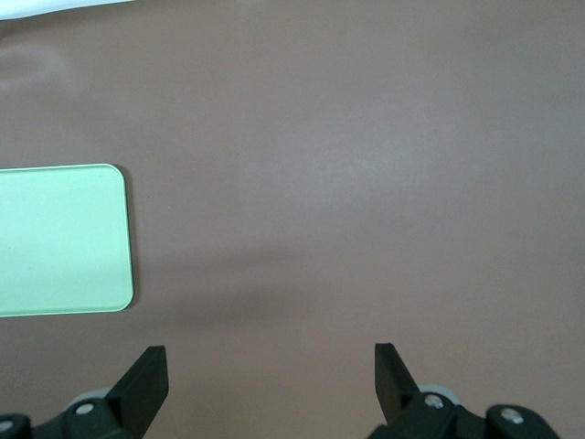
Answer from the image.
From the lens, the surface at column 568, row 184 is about 61.4 centimetres away.
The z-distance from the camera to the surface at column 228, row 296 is 64.2 centimetres.
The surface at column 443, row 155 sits 61.6 centimetres from the camera.
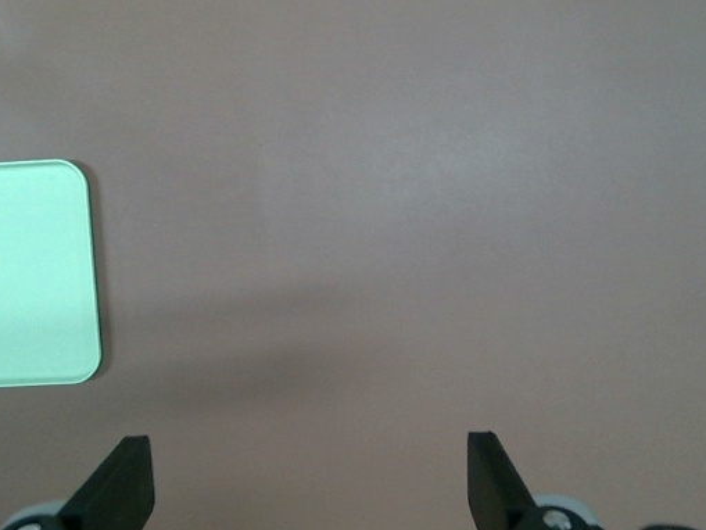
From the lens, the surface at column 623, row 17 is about 60.0 centimetres away.
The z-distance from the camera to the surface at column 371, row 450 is 65.3 centimetres.
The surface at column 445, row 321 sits 63.7 centimetres from the camera.
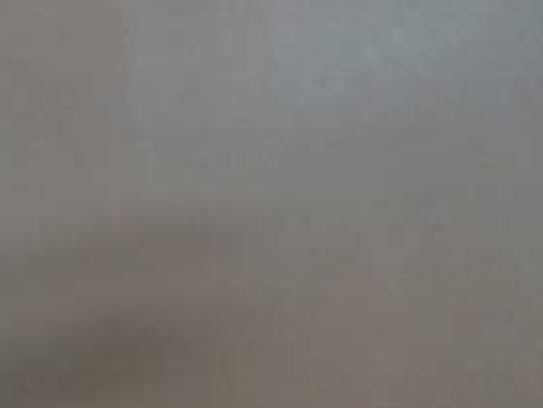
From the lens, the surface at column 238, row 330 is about 64.2 centimetres away.
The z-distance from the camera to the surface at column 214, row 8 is 61.0 centimetres.
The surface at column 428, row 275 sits 64.2 centimetres from the camera.
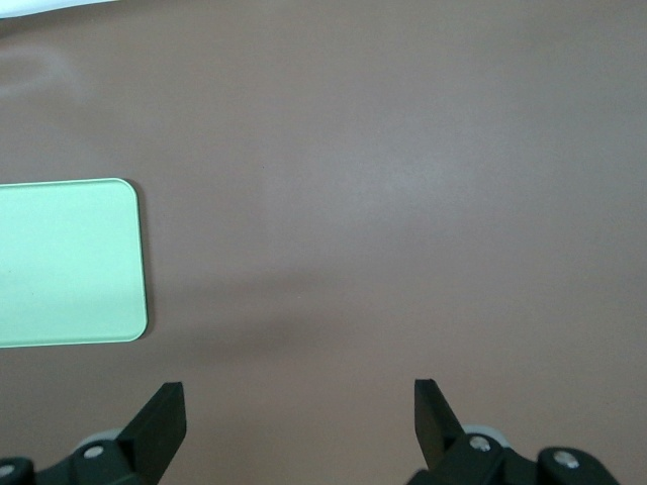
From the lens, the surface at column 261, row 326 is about 64.2 centimetres away.
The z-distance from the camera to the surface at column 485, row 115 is 61.0 centimetres.
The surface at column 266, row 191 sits 62.7 centimetres from the camera.
